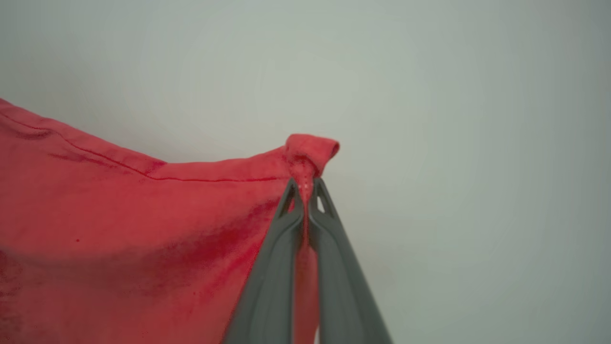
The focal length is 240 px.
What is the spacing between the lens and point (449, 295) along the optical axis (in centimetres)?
32.3

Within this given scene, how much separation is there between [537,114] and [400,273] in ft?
0.878

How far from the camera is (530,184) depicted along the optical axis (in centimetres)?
27.5

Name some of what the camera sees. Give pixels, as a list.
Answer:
- garment (119,215)

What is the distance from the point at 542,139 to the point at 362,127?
8.48 inches

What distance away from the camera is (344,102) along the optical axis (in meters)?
0.308

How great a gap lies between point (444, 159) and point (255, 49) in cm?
28.5

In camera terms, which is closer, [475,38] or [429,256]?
[475,38]

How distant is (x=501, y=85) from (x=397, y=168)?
6.06 inches

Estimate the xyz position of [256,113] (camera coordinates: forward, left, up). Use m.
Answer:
(0.340, 0.069, 0.079)

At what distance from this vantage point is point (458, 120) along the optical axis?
283 mm

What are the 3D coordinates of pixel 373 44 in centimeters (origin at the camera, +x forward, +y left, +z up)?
(29.1, -8.8, 15.5)

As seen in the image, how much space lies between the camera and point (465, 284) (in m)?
0.317

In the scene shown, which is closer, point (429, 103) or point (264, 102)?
point (429, 103)

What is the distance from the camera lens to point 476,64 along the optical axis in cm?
27.1

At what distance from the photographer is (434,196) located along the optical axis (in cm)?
30.6

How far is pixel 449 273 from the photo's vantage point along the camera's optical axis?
1.044ft
